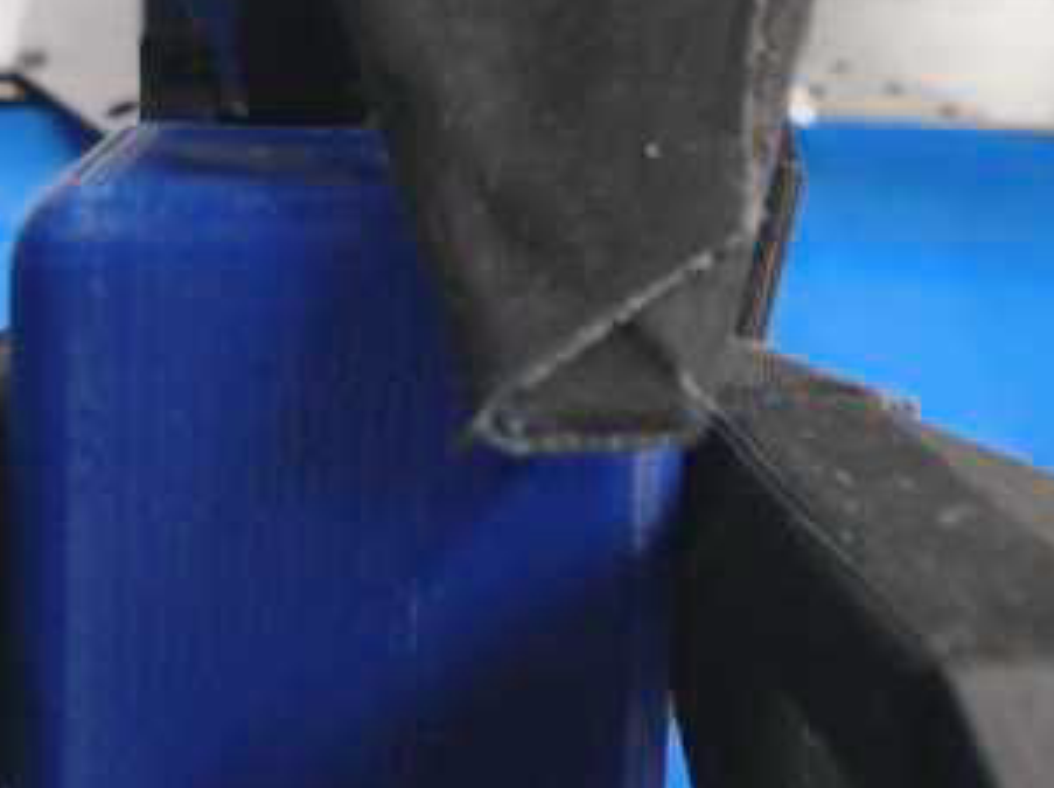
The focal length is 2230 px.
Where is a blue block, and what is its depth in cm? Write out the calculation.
Position in the image: (327, 632)
Opposite edges: (16, 494), (670, 512)
Span in pixels = √((670 − 16)² + (512 − 494)²) = 654 px
Real span ≈ 3.9 cm
Distance from the camera = focal length × real span ÷ span in pixels = 2230 × 3.9 ÷ 654 = 13.3 cm
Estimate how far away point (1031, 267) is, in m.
0.660
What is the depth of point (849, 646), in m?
0.103
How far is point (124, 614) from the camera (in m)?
0.133
